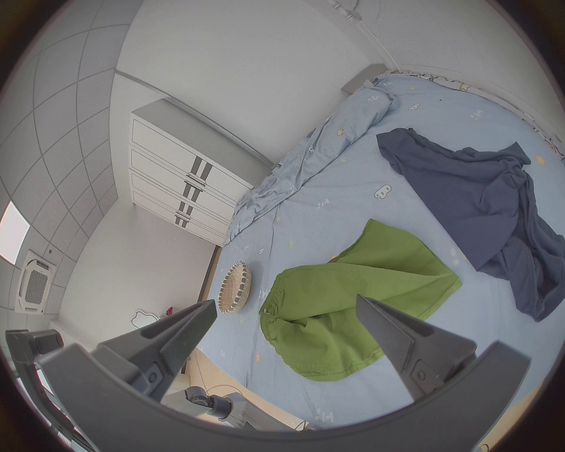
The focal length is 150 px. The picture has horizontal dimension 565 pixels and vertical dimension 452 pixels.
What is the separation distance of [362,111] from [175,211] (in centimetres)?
236.6

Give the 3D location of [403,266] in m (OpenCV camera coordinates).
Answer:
(0.234, 0.077, 0.240)

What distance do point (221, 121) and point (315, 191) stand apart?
1535mm

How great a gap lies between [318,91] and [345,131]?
40.39 inches

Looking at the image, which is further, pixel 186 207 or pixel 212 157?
pixel 186 207

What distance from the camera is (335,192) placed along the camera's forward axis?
1.765 ft

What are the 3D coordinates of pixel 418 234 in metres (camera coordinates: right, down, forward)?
(0.290, 0.017, 0.256)

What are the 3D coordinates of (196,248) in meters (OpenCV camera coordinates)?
(-2.039, 0.530, 3.331)

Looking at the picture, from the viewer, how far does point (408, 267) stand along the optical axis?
23.3 cm

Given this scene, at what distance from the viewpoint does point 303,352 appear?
28.5cm

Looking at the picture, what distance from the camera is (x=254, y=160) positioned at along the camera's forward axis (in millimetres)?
1719

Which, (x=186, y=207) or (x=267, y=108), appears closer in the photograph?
(x=267, y=108)

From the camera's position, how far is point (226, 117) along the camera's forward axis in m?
1.402

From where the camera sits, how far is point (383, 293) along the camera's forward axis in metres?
0.251

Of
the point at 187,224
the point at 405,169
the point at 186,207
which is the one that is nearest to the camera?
the point at 405,169

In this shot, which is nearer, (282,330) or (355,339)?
(355,339)

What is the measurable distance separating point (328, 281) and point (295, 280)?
14.1 centimetres

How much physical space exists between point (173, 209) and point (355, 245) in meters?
2.322

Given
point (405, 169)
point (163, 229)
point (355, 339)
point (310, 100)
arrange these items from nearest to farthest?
point (355, 339) → point (405, 169) → point (310, 100) → point (163, 229)

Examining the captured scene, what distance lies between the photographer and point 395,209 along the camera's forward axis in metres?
0.325

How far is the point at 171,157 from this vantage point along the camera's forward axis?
126.2 centimetres

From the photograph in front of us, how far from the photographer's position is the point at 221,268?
1.231 m

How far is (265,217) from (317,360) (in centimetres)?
79.0
